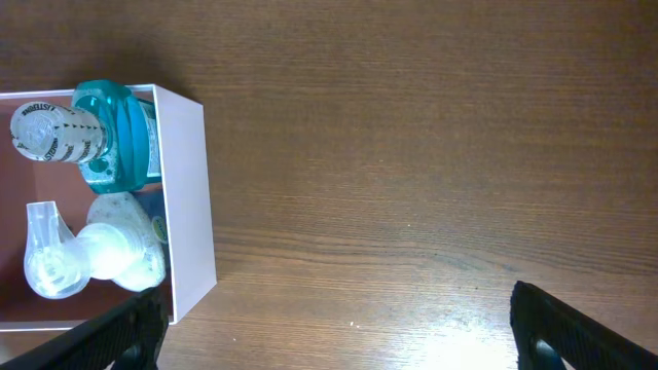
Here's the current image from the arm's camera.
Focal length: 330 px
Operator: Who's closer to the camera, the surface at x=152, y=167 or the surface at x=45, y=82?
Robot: the surface at x=152, y=167
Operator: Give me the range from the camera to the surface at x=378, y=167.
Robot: 344 millimetres
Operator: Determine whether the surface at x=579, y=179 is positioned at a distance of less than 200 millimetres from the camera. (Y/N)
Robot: N
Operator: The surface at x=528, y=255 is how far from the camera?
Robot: 345 millimetres
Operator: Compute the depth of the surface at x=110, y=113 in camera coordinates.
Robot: 215 millimetres
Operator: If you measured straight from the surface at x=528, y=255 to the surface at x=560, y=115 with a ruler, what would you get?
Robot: 147 millimetres
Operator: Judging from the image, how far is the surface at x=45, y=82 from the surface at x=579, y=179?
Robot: 565 millimetres
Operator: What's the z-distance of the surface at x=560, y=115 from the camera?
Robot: 335 millimetres
